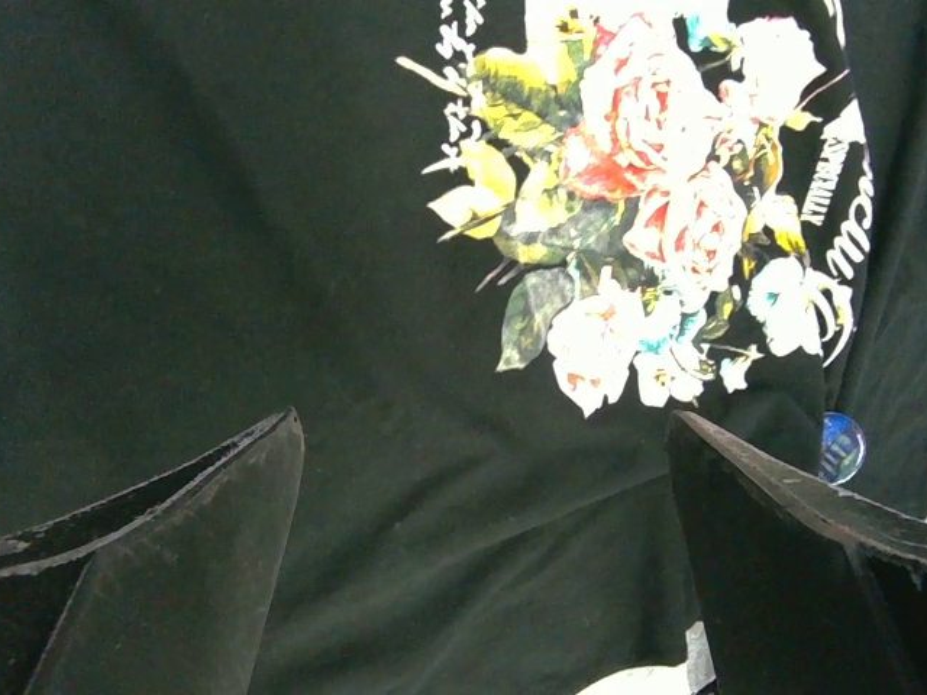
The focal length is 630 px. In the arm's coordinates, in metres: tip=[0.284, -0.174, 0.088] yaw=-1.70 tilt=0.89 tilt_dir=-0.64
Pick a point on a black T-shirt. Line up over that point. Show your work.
Black T-shirt: pixel (181, 174)
Spot straight below the gripper: (367, 378)
Gap right in the image ≈ -0.055 m
Gap up in the image ≈ 0.064 m
Image right, in the arm's axes = (cos(yaw), sin(yaw)) = (cos(-1.70), sin(-1.70)) = (-0.129, -0.992)
Image up, in the arm's axes = (-sin(yaw), cos(yaw)) = (0.992, -0.129)
Move = gap right × image right + gap up × image up = -0.055 × (-0.129, -0.992) + 0.064 × (0.992, -0.129) = (0.071, 0.046) m
Goal = tip + move = (0.284, -0.174) + (0.071, 0.046) = (0.355, -0.128) m
Distance to move = √(0.071² + 0.046²) = 0.085 m
Lined up before the move (within 0.02 m)? 0.085 ≥ 0.02, so no
